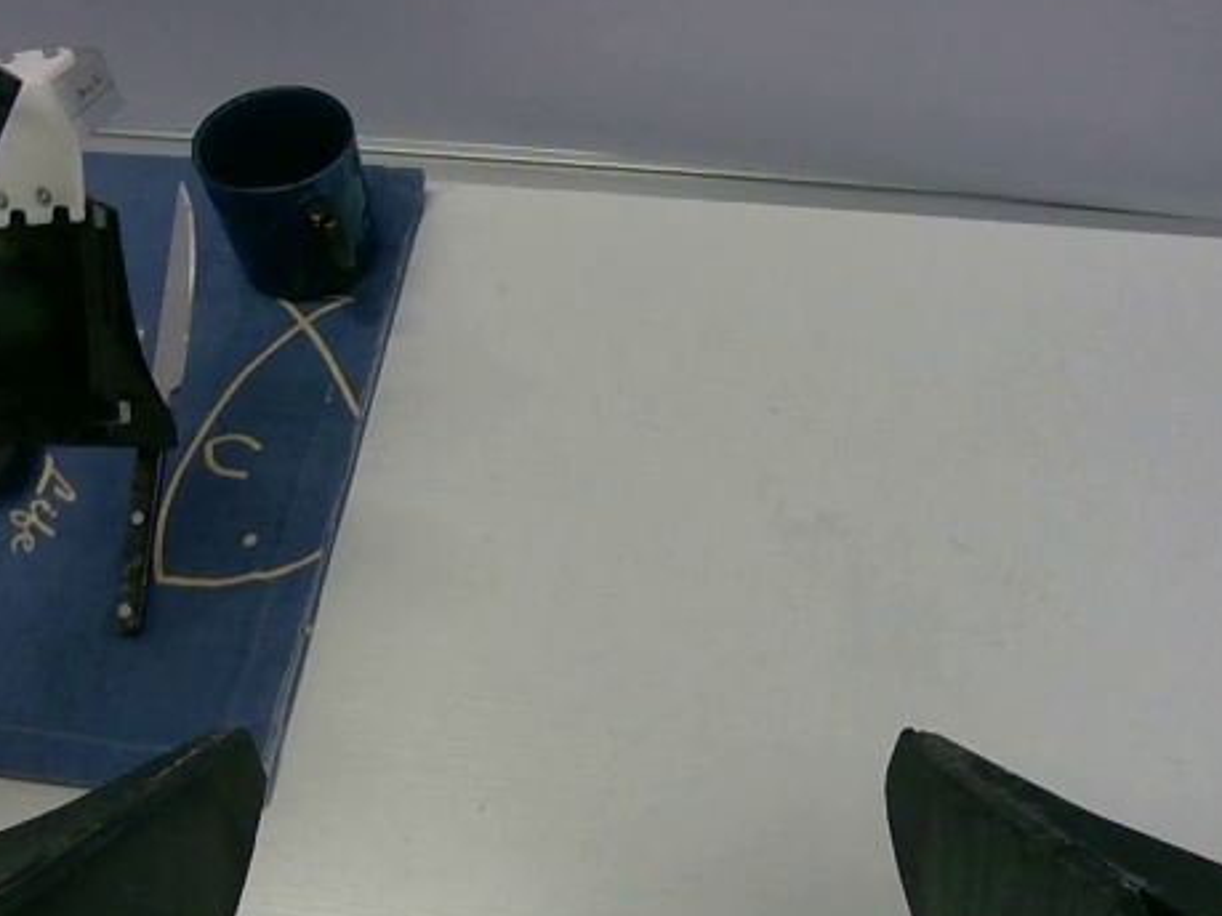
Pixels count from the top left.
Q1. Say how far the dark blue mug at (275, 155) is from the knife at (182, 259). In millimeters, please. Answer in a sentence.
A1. The Euclidean distance from the dark blue mug at (275, 155) to the knife at (182, 259) measures 106mm.

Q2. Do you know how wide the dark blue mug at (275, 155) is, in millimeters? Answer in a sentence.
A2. The dark blue mug at (275, 155) measures 80mm across.

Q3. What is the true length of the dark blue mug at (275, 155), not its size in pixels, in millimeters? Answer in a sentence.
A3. A ruler laid along the dark blue mug at (275, 155) would read about 113mm.

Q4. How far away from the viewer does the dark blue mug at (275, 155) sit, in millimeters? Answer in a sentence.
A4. The dark blue mug at (275, 155) has a depth from the camera of 602mm.

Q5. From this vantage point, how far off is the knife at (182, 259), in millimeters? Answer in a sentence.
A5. The knife at (182, 259) appears at a camera distance of 540mm.

